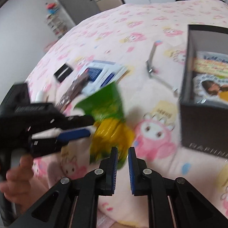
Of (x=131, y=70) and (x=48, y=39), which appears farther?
(x=48, y=39)

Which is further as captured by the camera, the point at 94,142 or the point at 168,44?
the point at 168,44

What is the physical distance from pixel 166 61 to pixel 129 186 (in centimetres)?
27.3

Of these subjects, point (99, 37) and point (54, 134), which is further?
point (99, 37)

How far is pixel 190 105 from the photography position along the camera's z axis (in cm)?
7.2

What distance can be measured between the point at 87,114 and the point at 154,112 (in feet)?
0.369

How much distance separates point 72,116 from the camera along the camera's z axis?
147 mm

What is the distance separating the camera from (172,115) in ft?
0.526

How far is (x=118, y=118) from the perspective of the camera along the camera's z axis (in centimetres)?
16.7

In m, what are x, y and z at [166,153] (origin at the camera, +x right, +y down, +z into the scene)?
(0.076, 0.057, 0.141)

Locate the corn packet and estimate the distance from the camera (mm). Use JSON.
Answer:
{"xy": [113, 131], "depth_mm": 159}

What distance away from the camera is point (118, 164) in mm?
159

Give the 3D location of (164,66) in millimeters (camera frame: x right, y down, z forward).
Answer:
(113, -112, 219)

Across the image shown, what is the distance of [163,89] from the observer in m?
0.188

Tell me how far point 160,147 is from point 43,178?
0.271 metres

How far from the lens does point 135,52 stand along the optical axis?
0.276 meters

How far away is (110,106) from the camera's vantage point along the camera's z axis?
16.9cm

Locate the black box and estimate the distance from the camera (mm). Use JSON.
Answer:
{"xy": [214, 124], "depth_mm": 68}

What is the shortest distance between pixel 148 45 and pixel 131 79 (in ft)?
0.515
